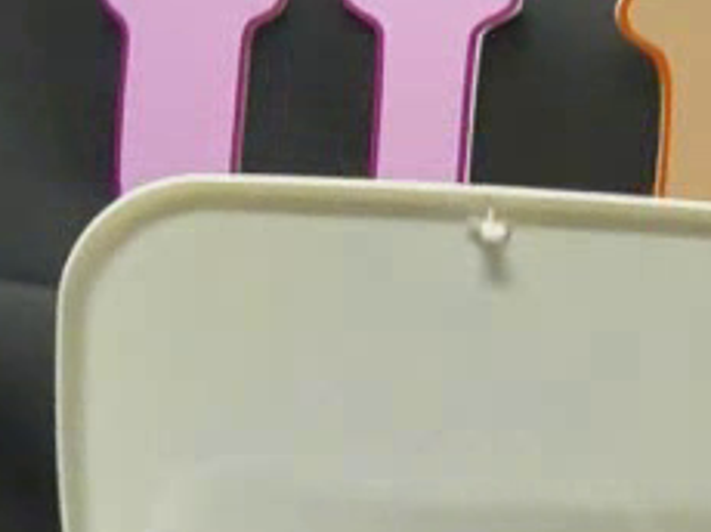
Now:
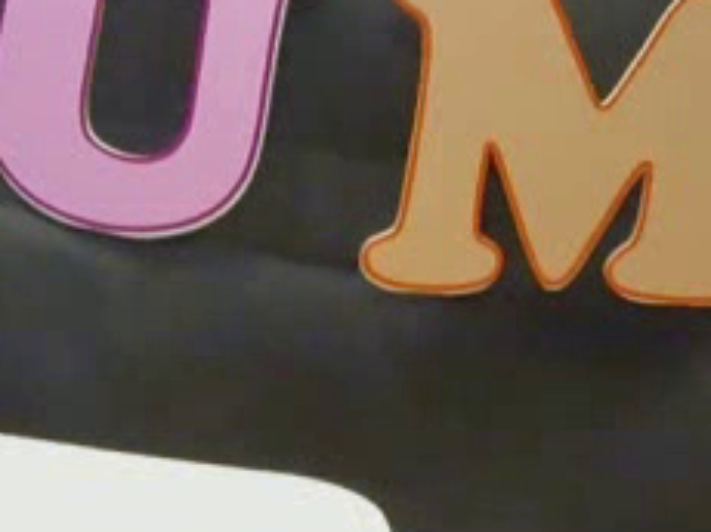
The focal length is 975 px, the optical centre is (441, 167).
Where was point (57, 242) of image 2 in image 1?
hidden
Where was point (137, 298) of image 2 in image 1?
hidden
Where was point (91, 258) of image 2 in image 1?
hidden
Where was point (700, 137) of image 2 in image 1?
out of view
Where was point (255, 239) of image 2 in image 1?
hidden
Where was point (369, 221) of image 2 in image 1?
hidden
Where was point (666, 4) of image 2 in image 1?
out of view
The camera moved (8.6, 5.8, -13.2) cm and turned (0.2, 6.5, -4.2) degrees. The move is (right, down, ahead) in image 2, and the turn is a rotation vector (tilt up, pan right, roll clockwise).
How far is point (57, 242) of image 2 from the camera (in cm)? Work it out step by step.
Same point in image 1: hidden, so can't triangulate
Depth ≈ 77.4 cm
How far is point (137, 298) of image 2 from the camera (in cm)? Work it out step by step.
Same point in image 1: hidden, so can't triangulate
Depth ≈ 77.4 cm
